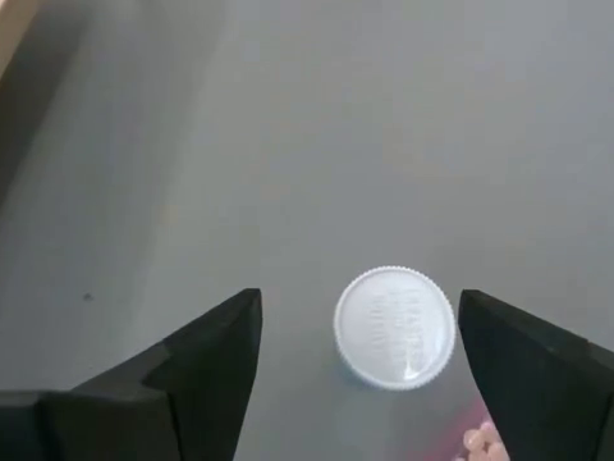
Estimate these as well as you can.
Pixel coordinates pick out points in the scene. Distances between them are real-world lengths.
Going straight from pixel (x=539, y=391) to pixel (x=392, y=213) covers 101 mm.
Going straight from pixel (x=12, y=68) to pixel (x=106, y=73) covers 45 mm.
Going straight from pixel (x=241, y=283) to pixel (x=406, y=315) covers 79 mm.
